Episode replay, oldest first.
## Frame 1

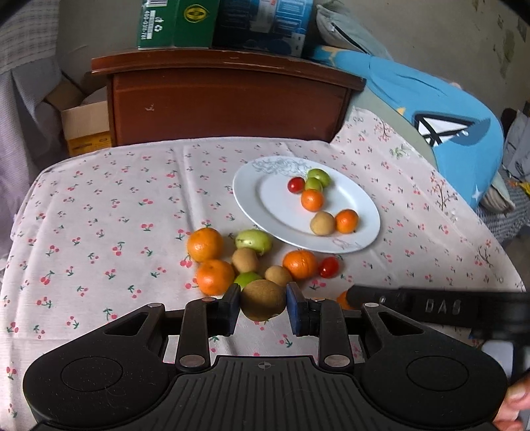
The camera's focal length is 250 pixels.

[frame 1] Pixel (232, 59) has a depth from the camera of 31.1 cm.
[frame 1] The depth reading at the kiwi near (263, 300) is 13.8 cm.
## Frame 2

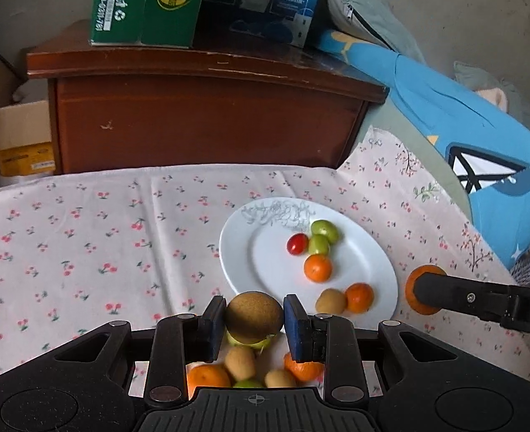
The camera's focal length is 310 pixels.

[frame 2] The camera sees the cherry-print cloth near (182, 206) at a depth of 35.8 cm.
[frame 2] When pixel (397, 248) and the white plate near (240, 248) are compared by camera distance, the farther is pixel (397, 248).
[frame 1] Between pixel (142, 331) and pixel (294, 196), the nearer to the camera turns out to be pixel (142, 331).
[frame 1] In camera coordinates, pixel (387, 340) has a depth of 6.7 cm.
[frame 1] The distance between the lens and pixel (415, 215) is 35.8 cm.
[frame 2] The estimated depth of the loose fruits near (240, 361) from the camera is 21.4 cm.
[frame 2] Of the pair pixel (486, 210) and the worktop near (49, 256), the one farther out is pixel (486, 210).
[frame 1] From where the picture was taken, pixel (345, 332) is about 7.5 cm away.
